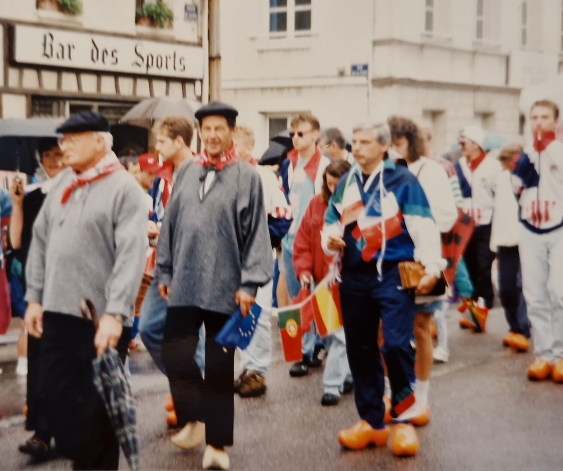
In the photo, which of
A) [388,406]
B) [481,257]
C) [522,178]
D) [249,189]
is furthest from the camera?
[481,257]

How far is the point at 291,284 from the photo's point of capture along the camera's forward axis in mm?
6621

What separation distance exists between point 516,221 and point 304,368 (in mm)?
2240

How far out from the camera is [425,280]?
4.93 meters

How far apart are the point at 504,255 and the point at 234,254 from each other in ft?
12.6

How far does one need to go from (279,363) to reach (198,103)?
228 cm

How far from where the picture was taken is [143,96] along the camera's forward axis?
5.42 m

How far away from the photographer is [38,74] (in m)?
4.95

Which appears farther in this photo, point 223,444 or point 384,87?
point 384,87

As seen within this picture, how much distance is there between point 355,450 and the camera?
5.10 m

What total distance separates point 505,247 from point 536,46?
2308 mm

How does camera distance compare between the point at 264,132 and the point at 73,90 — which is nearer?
the point at 73,90

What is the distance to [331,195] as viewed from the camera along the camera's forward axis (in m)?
5.94

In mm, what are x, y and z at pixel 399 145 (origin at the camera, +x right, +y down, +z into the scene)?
(676, -517, 5898)

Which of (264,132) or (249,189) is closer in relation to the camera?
(249,189)

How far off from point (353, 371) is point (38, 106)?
202 cm

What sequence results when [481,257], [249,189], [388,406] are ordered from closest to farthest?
[249,189] < [388,406] < [481,257]

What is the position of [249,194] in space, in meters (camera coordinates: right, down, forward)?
(-0.15, -0.19, 4.74)

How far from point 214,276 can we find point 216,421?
0.68 metres

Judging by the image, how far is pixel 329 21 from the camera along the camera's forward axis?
5820mm

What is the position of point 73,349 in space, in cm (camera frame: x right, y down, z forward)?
(-85, 47, 424)

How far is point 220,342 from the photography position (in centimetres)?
474

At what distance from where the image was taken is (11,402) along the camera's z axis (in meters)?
5.86
